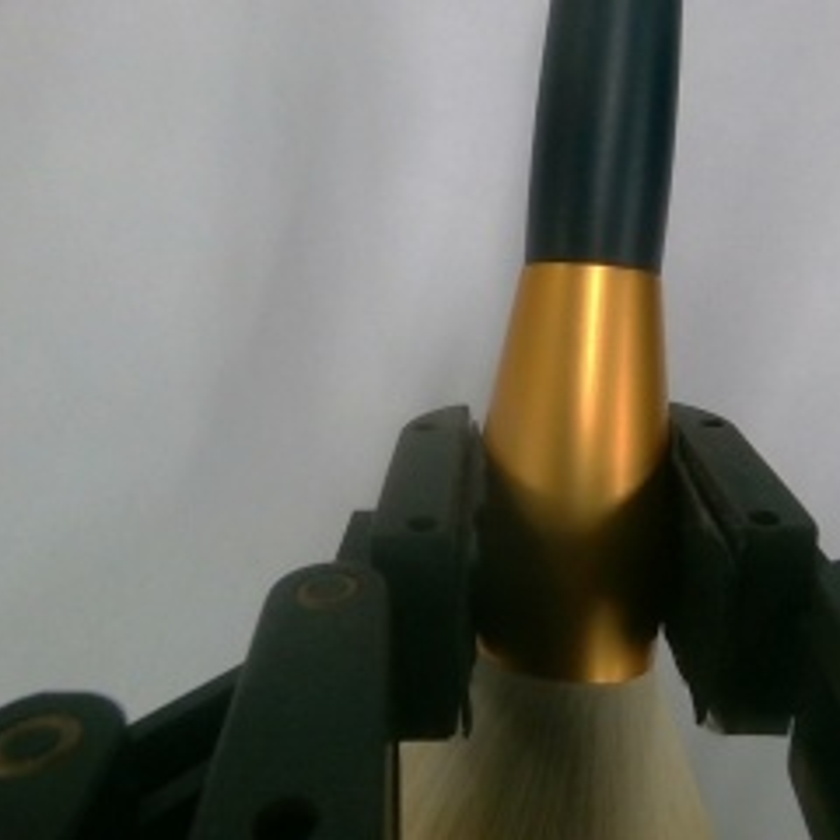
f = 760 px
Would the NumPy slice img[:, img.shape[1] // 2:] include the gold ferrule?
yes
A puck slides from the gold ferrule horizontally toward the right border of the image. Will it go over the image's central vertical line?
no
